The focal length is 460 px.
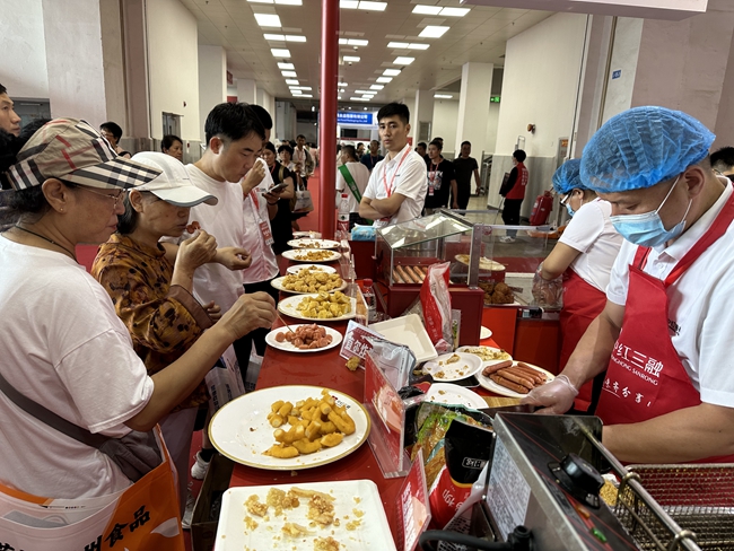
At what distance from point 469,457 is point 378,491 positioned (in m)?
0.40

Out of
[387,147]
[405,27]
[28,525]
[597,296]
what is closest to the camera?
[28,525]

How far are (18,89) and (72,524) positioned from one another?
28.2ft

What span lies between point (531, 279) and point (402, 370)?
2360mm

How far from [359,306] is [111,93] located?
705 cm

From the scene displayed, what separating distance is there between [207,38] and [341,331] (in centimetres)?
1367

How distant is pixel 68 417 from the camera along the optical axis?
1.17m

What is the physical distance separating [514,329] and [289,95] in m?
26.8

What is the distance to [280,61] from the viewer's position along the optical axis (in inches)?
634

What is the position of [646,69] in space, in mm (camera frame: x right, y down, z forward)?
(4093, -3018, 6793)

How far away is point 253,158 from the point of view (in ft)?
8.66

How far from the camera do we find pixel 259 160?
3.42 meters

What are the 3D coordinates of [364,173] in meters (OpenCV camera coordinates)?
(-0.04, -1.53, 6.96)

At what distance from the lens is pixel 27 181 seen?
3.58 feet

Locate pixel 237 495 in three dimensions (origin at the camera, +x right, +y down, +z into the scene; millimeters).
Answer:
(-305, 518, 1095)

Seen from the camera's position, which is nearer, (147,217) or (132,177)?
(132,177)

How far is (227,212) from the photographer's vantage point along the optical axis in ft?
9.11

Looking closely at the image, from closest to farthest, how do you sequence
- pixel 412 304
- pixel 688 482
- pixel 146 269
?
pixel 688 482, pixel 146 269, pixel 412 304

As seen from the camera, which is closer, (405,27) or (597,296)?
(597,296)

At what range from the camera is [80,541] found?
1142 millimetres

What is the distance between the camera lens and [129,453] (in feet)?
4.38

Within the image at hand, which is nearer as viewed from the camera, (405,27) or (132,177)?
(132,177)

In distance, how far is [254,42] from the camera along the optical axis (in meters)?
13.2
